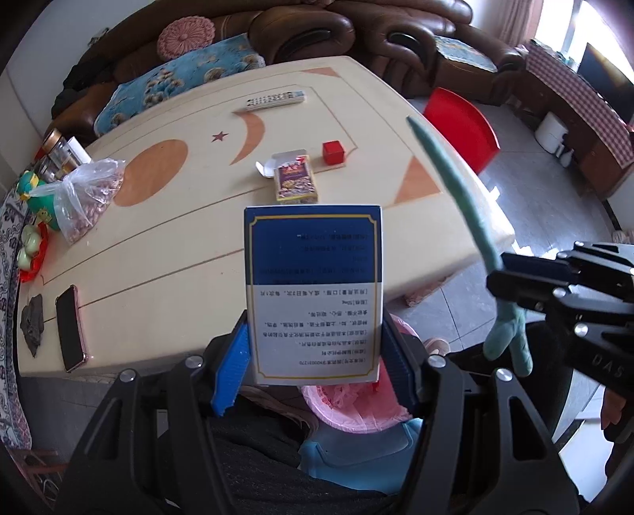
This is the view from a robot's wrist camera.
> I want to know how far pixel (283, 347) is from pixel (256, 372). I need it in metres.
approximately 0.019 meters
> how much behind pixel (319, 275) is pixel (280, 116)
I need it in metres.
approximately 0.369 meters
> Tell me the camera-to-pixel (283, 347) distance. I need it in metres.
approximately 0.104 meters
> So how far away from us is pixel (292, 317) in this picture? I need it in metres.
approximately 0.104 meters
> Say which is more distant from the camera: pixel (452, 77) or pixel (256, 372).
pixel (452, 77)
